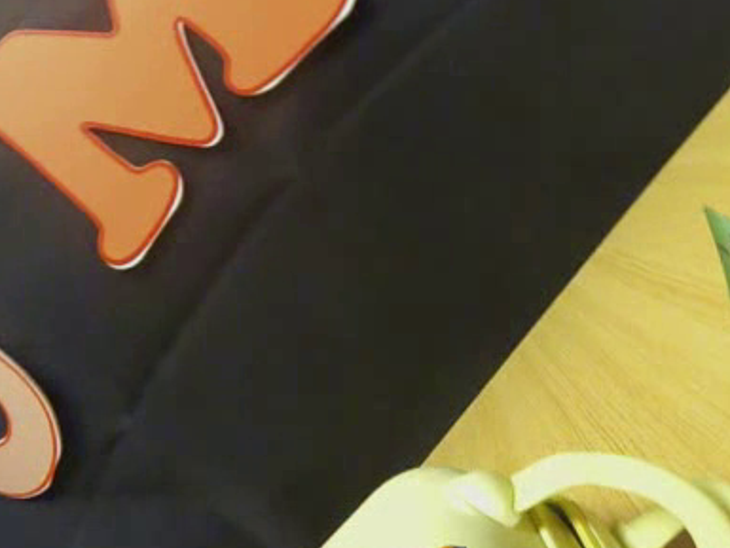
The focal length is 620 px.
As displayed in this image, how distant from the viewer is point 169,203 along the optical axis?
0.630 meters

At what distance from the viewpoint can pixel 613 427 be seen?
0.360 m

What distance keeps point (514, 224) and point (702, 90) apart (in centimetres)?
27.4

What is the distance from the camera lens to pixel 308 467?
70.5 centimetres

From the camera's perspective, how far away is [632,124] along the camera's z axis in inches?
23.11

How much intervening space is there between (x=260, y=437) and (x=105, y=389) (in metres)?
0.202

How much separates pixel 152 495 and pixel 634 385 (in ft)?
2.019

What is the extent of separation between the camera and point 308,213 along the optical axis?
2.076 ft

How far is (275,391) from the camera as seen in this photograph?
2.239 ft

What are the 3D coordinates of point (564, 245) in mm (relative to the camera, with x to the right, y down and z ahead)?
(213, -36, 626)

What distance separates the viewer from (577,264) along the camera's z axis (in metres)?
0.631

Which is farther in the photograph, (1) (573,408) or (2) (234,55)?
(2) (234,55)

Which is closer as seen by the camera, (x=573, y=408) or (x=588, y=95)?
(x=573, y=408)

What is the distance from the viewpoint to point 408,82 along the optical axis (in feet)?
1.969

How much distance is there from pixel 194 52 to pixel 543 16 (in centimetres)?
37.1

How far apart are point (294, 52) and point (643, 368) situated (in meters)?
0.479

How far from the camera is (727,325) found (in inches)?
12.71

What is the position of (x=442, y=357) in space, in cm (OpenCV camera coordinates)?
(8.4, 10.4, 66.2)

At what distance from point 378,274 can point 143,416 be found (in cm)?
34.6

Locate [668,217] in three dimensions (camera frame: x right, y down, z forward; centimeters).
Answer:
(27.2, -6.2, 49.8)
